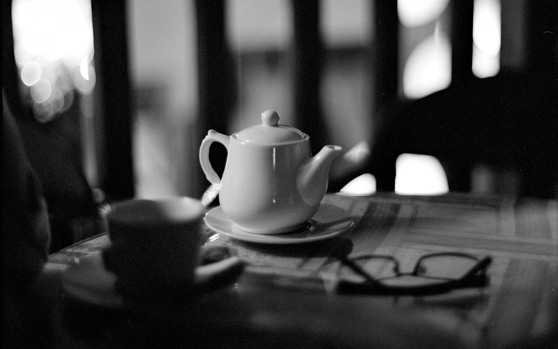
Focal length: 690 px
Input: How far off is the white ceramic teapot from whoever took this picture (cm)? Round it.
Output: 66
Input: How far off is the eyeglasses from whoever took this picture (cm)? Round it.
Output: 62
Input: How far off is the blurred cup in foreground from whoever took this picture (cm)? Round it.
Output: 66
